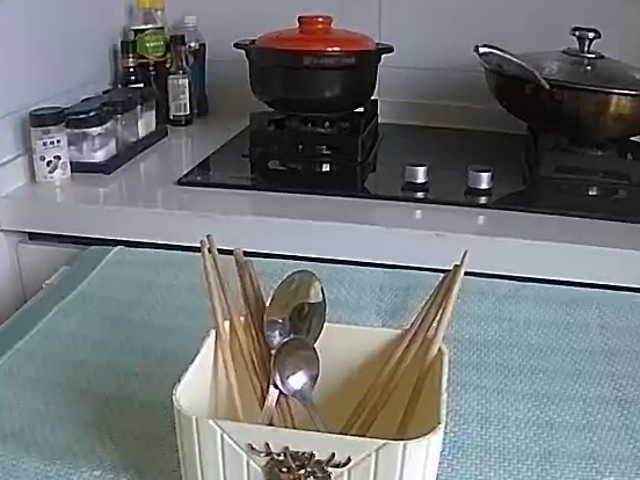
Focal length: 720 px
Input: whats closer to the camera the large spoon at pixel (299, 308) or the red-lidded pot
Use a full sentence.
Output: Between the large spoon at pixel (299, 308) and the red-lidded pot, the one that comes first in depth is the large spoon.
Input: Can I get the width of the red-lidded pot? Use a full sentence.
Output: The physical width of the red-lidded pot comes out to 201 mm.
